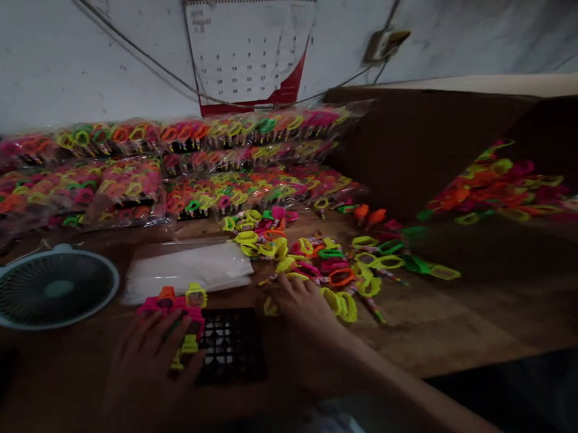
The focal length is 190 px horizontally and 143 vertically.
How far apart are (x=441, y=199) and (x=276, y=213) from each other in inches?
20.62

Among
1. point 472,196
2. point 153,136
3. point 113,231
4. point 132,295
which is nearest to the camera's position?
point 132,295

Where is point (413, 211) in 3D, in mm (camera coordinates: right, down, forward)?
(502, -32, 1050)

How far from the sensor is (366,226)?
0.65m

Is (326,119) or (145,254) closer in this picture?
(145,254)

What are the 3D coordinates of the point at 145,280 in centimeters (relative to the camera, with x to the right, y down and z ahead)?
(-31.9, 20.0, 35.3)

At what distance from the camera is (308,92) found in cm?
75.5

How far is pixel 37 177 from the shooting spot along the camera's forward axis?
1.008 feet

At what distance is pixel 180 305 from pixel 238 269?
17.5cm

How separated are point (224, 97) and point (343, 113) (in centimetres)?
40.1

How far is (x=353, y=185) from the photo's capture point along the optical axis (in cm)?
69.8

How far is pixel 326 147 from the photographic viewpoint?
73.0 centimetres

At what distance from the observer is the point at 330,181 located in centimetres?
65.7

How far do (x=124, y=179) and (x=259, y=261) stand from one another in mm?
438

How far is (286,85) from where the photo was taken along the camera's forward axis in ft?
2.28

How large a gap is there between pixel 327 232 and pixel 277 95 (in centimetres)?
68.3

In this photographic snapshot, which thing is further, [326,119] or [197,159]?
[326,119]

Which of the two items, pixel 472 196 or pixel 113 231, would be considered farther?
pixel 472 196

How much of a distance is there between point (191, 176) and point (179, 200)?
178mm

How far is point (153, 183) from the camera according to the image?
1.363 ft

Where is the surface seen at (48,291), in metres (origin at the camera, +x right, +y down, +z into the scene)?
(-0.421, 0.184, 0.217)

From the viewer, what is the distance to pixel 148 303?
0.25 metres

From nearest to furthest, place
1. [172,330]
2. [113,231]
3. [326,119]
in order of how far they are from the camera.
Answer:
[172,330]
[113,231]
[326,119]
